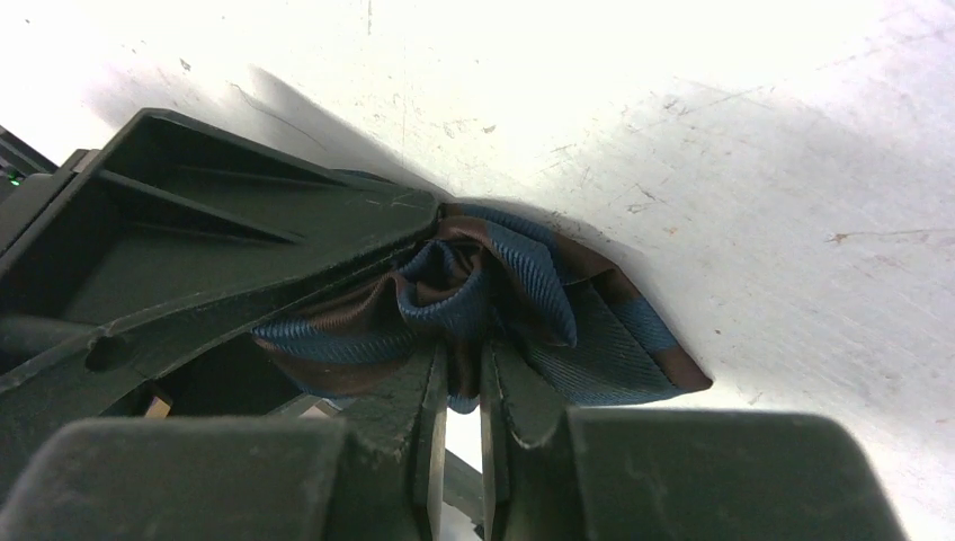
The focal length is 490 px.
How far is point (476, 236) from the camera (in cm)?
12.2
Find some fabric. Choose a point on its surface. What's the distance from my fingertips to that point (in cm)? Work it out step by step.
Where the fingertips would meet: pixel (463, 330), depth ≈ 14.9 cm
Fabric: pixel (499, 275), depth ≈ 12.6 cm
Forward = object depth − fingertip depth = 12.6 − 14.9 = -2.3 cm
Right of the fingertips ≈ 1.0 cm
Down from the fingertips ≈ -1.7 cm
Straight-line distance = √(forward² + right² + down²) = √((-2.3)² + 1.0² + (-1.7)²) = 3.0 cm
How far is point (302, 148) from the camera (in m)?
0.16
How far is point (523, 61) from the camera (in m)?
0.09
